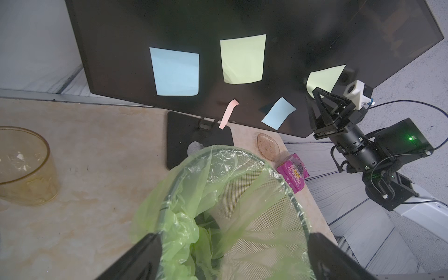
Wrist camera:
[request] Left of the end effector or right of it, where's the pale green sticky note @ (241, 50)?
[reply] right
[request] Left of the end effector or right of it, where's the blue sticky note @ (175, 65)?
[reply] left
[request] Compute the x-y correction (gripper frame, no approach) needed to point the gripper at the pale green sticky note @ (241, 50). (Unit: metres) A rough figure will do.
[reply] 0.02 m right and 0.10 m up
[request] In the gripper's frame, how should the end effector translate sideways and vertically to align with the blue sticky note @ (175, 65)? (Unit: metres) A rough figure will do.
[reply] 0.09 m left and 0.08 m up
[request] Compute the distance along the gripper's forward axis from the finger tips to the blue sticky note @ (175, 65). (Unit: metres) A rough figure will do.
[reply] 0.23 m
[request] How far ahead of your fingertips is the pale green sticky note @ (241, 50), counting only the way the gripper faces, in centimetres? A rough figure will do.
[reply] 24 cm
